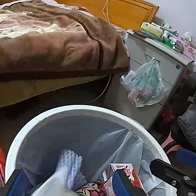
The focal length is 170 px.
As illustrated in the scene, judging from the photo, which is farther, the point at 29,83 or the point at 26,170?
the point at 29,83

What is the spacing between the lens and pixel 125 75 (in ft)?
3.190

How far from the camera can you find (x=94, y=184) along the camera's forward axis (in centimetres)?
24.9

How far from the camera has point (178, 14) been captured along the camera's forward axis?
1.053m

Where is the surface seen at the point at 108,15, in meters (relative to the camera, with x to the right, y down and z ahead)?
(0.114, -0.728, 1.333)

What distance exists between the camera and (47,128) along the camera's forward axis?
236 mm

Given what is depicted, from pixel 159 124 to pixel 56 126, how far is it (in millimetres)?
916

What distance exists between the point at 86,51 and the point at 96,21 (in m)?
0.380

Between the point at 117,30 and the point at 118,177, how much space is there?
1075mm

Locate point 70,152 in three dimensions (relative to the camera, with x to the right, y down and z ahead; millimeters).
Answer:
(-44, 90, 260)

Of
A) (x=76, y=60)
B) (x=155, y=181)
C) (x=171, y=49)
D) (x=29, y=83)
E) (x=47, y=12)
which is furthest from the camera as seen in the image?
(x=47, y=12)

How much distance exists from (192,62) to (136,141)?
0.875 metres

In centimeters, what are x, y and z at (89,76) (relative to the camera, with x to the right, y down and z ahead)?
(-4.6, -11.4, 88.8)

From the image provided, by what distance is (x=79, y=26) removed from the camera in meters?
0.934

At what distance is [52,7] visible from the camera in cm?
133.2

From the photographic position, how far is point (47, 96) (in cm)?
97.9

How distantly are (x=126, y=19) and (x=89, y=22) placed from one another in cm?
41.1

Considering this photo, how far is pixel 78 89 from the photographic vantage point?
103.3 cm

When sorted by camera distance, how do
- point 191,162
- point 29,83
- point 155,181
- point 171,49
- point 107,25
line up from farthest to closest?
point 107,25 → point 171,49 → point 29,83 → point 155,181 → point 191,162

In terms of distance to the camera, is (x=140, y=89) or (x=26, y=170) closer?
(x=26, y=170)

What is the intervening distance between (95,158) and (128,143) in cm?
6.8

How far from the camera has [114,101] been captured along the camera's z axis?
1126 mm
